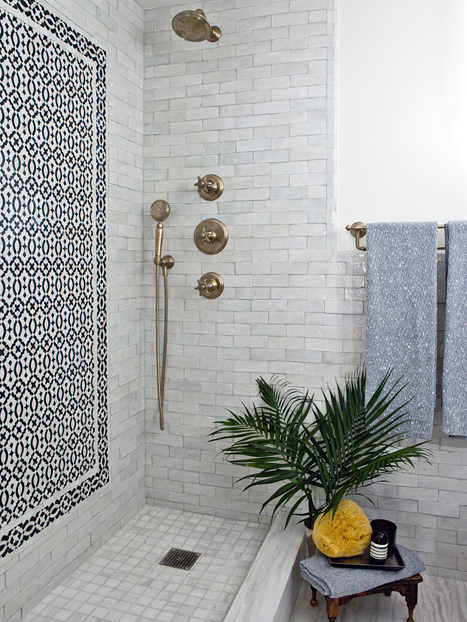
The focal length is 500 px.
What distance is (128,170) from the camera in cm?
238

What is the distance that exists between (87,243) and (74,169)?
293 millimetres

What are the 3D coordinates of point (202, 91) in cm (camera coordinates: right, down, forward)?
(-15, -105, 239)

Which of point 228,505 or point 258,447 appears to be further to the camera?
point 228,505

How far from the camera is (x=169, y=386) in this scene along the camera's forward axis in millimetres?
2520

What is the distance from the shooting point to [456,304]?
1936mm

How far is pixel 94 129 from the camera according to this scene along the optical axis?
2088 mm

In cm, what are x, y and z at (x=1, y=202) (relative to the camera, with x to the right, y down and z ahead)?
(-75, -35, 161)

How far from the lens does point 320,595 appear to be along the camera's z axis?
2021mm

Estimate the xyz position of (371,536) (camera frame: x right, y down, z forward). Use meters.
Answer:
(0.50, 0.82, 1.82)

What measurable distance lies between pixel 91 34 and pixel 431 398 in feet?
6.63

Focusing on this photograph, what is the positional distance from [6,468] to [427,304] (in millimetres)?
1635

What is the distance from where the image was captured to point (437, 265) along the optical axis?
6.93 ft

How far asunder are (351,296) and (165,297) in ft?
2.89

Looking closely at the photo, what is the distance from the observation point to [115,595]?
1.86 metres

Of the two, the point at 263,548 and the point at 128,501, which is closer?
the point at 263,548

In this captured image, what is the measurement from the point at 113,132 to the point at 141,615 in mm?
1943

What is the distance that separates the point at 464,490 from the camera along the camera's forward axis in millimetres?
2111

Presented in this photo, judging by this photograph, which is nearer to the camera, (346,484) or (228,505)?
(346,484)

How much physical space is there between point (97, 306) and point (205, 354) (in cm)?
60

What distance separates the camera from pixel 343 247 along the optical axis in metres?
2.23
